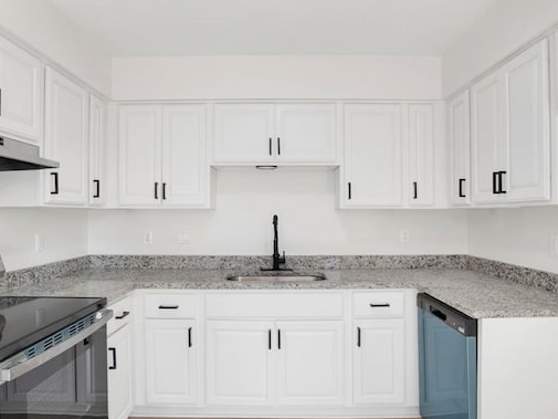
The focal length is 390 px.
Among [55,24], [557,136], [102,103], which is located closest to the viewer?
[557,136]

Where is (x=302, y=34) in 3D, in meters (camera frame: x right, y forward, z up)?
(0.15, 2.51, 1.12)

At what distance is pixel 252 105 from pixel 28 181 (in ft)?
4.93

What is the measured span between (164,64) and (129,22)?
1.64ft

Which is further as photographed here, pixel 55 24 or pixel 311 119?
pixel 311 119

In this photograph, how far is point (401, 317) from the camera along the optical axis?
249 centimetres

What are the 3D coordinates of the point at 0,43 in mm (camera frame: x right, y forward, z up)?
(-1259, 1734, 749)

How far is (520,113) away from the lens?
1.95 meters

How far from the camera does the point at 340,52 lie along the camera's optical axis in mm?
2772

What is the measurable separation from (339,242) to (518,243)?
3.96 ft

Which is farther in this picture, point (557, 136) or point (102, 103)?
point (102, 103)

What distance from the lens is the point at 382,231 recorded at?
10.3ft

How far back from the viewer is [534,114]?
6.07 feet

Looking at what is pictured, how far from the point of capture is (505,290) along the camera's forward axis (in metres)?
2.21

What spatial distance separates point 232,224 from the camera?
311cm

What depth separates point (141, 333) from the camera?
2.44m

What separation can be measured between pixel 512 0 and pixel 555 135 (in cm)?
80

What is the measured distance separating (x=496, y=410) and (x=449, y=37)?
86.1 inches

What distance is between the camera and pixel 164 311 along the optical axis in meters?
2.46

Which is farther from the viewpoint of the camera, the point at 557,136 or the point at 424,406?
the point at 424,406

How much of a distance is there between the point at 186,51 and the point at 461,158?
79.6 inches

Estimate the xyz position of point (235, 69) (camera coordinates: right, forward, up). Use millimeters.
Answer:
(-314, 2818, 1016)

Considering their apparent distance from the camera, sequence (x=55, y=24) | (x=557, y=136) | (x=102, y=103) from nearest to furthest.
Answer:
(x=557, y=136), (x=55, y=24), (x=102, y=103)
